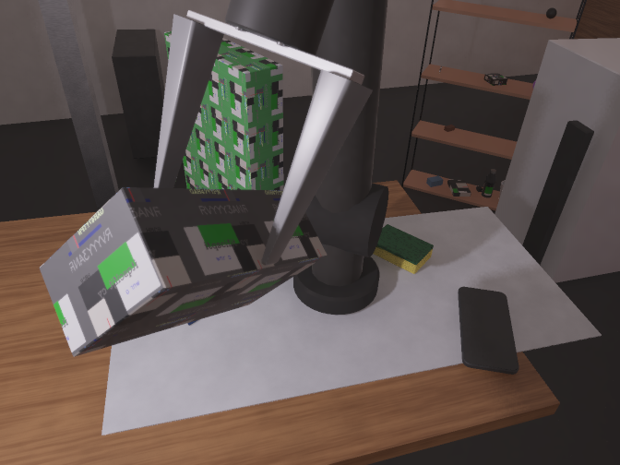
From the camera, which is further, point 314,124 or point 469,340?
point 469,340

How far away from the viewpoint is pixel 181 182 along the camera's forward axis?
265.0 centimetres

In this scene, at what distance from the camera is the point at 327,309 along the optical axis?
70.8 centimetres

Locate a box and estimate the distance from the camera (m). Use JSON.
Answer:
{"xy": [169, 262], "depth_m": 0.262}

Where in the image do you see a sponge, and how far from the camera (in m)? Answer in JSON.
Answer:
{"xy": [402, 249], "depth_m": 0.801}

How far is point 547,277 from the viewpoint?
0.79 meters

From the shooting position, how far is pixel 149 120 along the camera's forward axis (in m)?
2.72

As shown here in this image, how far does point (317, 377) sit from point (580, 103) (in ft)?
5.48

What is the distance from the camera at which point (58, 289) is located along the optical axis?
0.30 metres

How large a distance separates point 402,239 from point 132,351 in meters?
0.45

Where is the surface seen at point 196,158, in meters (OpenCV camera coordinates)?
(-0.181, -0.119, 0.796)

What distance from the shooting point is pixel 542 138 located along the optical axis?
2.00 metres

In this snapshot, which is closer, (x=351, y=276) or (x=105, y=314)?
(x=105, y=314)

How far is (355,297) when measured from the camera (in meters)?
0.70

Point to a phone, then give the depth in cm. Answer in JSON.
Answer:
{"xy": [486, 331], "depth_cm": 68.6}

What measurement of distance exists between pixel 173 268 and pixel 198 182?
58.1cm

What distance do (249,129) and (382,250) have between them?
0.31m

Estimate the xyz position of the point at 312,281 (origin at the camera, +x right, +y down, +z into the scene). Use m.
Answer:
(0.004, 0.073, 0.722)

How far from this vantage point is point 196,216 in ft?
0.97

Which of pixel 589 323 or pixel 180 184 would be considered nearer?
pixel 589 323
